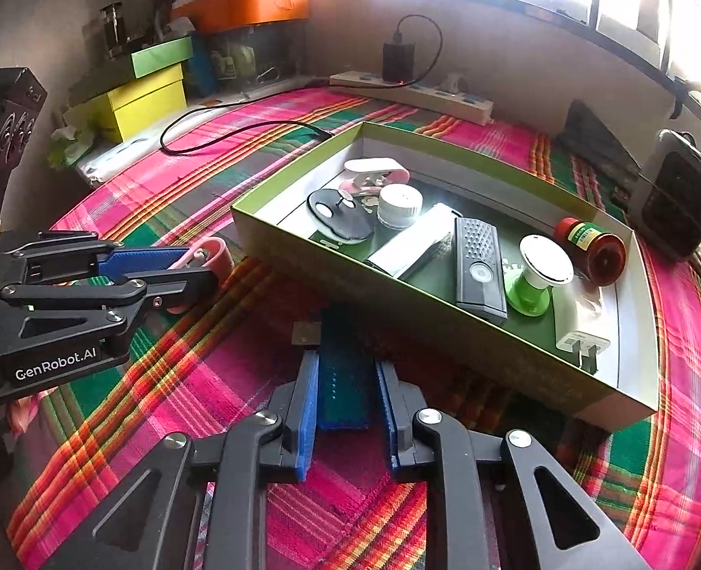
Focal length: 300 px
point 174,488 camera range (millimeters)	48
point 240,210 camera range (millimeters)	138
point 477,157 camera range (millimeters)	192
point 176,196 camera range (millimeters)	216
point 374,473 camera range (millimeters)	99
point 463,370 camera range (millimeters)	126
